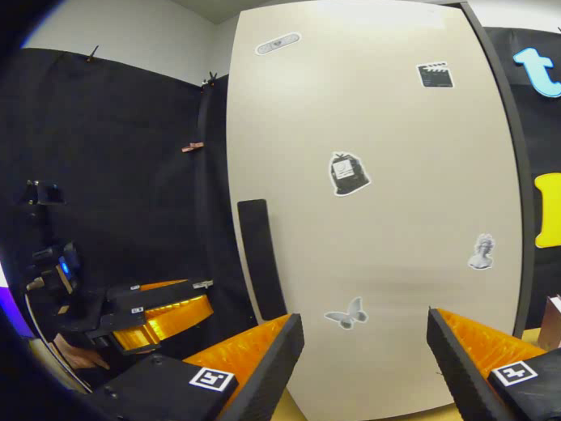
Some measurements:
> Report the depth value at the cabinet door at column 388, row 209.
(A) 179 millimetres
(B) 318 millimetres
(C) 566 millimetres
(B) 318 millimetres
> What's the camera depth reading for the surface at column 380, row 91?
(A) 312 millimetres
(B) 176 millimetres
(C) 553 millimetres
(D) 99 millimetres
(A) 312 millimetres
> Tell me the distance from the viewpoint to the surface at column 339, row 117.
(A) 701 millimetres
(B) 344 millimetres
(B) 344 millimetres
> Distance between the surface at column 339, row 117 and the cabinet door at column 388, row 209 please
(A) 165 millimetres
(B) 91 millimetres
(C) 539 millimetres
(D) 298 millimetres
(A) 165 millimetres
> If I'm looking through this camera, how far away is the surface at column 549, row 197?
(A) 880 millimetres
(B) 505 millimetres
(B) 505 millimetres
